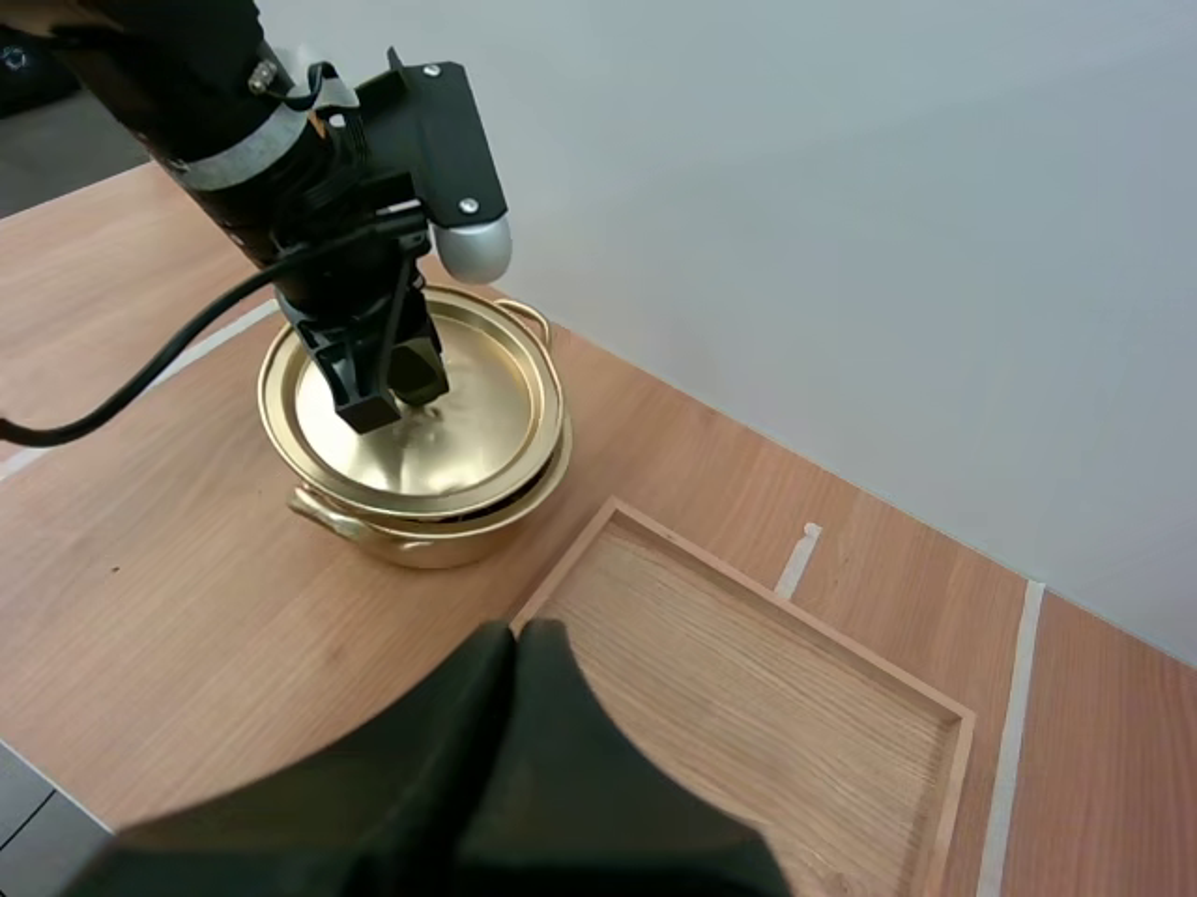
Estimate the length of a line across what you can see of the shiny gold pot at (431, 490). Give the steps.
True size ≈ 16.3 cm
Edge pixels: (291, 468), (562, 394)
Apparent size = √((562 - 291)² + (468 - 394)²) = 281 px
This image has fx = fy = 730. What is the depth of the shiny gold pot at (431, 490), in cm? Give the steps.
Depth = focal length × true size / apparent size = 730 × 16.3 / 281 = 42.3 cm
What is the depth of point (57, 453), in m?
0.45
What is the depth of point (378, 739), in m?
0.07
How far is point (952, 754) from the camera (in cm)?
41.2
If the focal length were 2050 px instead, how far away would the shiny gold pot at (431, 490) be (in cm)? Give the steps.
Depth = focal length × true size / apparent size = 2050 × 16.3 / 281 = 118.9 cm
